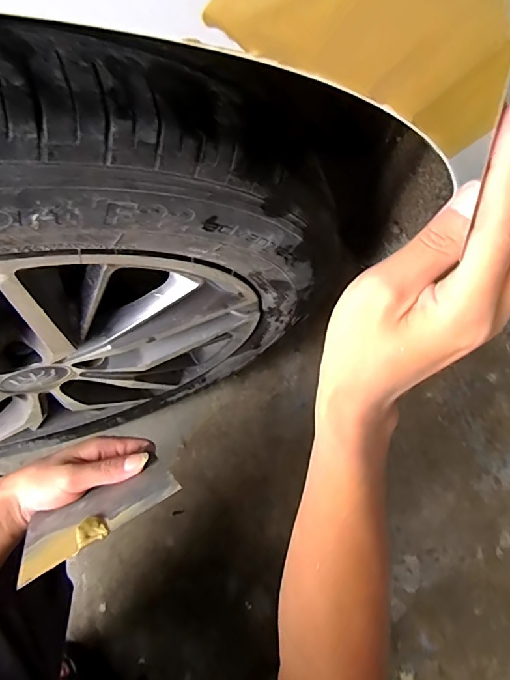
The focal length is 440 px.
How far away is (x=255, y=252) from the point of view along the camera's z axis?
309 millimetres

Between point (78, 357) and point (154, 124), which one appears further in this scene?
point (78, 357)

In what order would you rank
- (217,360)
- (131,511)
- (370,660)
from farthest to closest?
(217,360)
(131,511)
(370,660)

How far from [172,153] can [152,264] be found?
9.9cm

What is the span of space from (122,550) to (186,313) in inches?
19.39

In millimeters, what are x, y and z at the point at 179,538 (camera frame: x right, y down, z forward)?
(-122, 321, 717)

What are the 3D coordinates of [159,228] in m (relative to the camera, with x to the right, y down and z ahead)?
(-0.053, -0.062, 0.241)

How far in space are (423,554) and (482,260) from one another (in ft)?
2.31

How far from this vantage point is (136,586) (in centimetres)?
69.7

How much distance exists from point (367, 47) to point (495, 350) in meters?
0.79

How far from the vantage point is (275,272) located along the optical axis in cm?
36.2

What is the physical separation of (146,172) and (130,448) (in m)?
0.26

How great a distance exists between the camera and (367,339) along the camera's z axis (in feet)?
0.68

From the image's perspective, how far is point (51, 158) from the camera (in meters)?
0.18

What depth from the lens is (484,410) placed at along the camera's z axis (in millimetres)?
785

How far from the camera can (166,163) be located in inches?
8.30

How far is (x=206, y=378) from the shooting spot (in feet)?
2.12

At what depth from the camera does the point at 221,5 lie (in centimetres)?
10.0

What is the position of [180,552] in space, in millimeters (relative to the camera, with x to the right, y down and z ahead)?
(-122, 343, 719)

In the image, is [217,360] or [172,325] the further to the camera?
[217,360]

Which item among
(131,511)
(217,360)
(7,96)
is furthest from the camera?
(217,360)

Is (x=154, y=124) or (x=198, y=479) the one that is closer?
(x=154, y=124)

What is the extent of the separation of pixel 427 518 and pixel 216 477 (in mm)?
360
